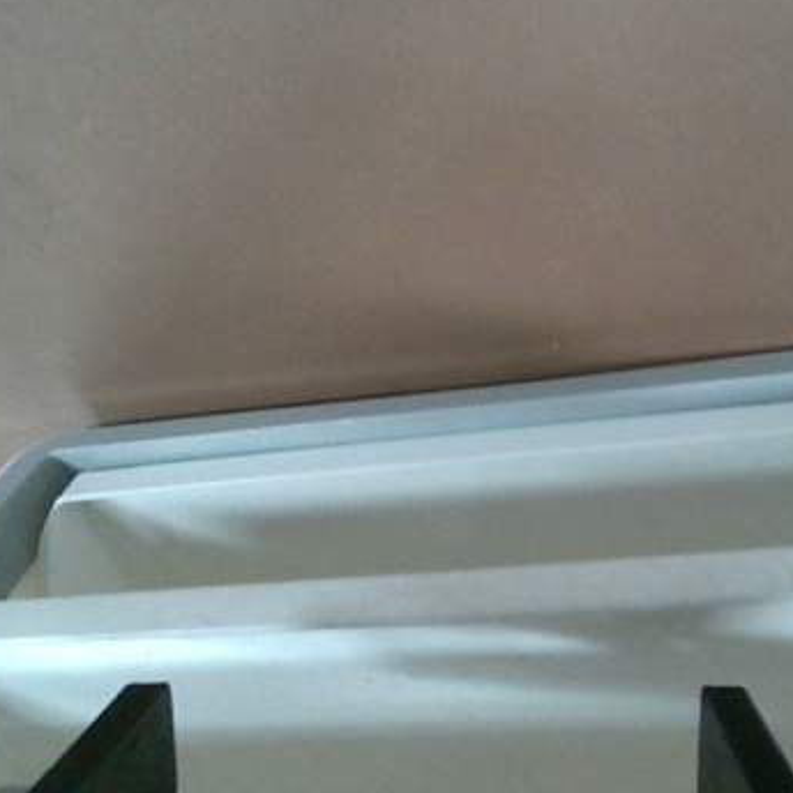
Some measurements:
What 3D move, in the hand's own frame, puts the fingertips on the white drawer at (510, 621)?
The TCP reaches the white drawer at (510, 621) after a tool-frame translation of 0.01 m right, 0.02 m up and 0.00 m back.
